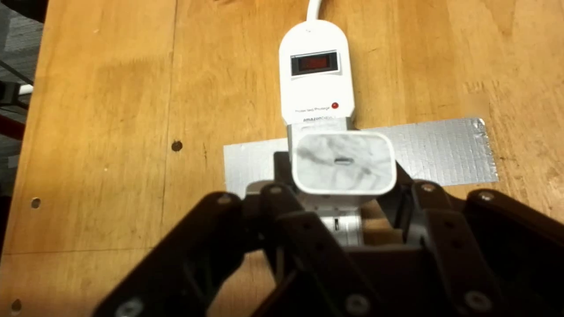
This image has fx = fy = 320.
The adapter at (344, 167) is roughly 28 mm across.
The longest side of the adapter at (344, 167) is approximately 45 mm.
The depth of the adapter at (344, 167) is 140 mm.
